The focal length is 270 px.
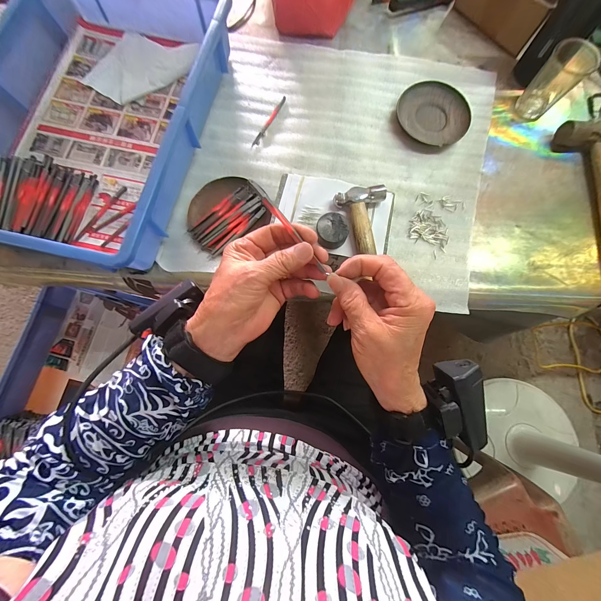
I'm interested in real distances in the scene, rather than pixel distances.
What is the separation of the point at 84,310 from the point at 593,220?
3.301 ft

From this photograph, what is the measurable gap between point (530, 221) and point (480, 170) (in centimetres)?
10.7

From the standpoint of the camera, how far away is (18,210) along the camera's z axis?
34.9 cm

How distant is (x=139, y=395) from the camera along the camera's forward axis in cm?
22.0

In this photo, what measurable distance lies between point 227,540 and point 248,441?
0.11m

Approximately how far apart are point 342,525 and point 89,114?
61.9cm

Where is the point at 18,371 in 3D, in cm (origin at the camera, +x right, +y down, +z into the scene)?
(-58.8, 14.8, 55.5)

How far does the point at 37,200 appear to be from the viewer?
0.35m

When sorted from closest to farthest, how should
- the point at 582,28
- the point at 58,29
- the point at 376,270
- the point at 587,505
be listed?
the point at 376,270 < the point at 582,28 < the point at 58,29 < the point at 587,505

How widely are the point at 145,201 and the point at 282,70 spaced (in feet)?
1.11

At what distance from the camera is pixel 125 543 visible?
0.16 meters

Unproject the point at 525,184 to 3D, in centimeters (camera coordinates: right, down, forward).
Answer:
(35.6, -18.4, 42.0)

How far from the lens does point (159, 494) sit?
198mm

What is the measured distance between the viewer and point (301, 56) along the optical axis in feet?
1.48

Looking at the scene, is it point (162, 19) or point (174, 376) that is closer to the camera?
point (174, 376)

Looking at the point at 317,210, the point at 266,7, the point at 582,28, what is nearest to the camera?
the point at 317,210

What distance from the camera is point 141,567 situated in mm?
146

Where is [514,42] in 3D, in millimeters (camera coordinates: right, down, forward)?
(366, -442, 456)

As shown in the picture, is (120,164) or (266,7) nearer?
(120,164)

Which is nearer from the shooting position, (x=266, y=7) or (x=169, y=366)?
(x=169, y=366)

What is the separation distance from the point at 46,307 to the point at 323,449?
66.5 cm

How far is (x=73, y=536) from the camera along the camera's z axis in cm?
16.6

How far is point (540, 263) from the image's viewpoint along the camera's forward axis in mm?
387
